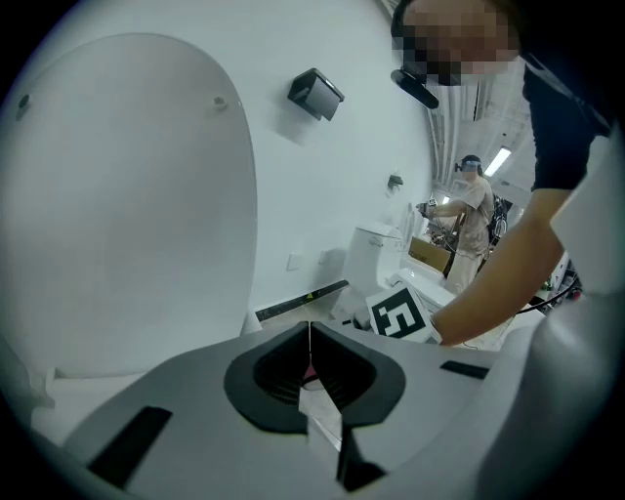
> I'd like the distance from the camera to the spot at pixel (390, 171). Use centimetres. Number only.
109.3
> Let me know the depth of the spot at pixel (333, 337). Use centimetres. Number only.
8.0
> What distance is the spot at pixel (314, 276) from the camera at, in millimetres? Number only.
925
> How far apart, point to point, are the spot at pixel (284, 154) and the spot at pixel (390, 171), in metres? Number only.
1.061
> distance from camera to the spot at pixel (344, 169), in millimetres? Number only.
705
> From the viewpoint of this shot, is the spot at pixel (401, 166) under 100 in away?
yes
